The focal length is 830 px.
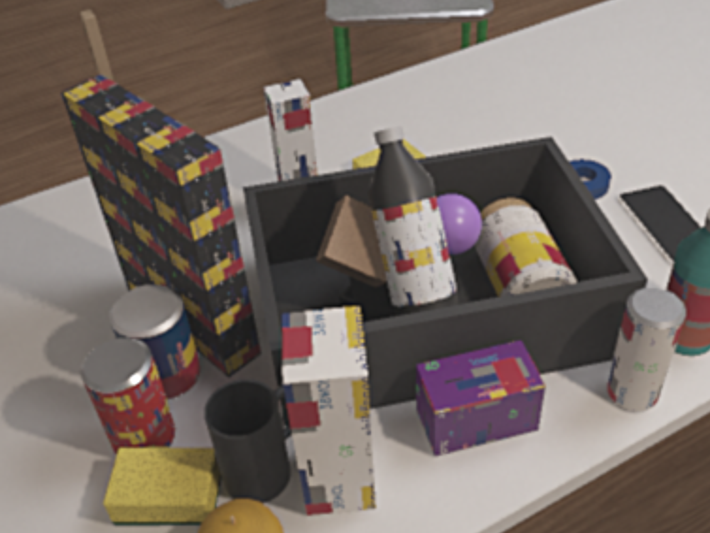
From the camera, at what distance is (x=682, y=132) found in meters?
1.208

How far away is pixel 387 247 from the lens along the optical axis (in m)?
0.841

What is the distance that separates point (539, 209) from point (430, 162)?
0.175 meters

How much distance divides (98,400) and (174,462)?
0.304ft

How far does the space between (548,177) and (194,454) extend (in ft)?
1.739

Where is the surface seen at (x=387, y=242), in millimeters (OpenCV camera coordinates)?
(32, -25, 839)

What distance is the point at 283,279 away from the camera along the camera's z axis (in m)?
1.023

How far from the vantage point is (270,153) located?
4.021 feet

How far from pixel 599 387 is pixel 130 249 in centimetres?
53.3

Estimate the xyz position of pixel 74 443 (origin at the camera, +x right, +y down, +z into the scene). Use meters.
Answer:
(-0.291, 0.183, 0.864)

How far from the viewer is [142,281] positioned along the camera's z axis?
0.960 m

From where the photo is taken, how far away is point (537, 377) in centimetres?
80.0

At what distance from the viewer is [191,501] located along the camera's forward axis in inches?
29.95

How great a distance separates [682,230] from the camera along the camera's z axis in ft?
3.413

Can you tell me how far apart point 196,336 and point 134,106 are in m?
0.261

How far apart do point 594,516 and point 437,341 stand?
3.105 ft

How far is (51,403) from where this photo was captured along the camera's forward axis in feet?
2.966

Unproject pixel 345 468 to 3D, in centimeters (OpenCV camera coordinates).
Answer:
(-0.8, 17.9, 73.8)
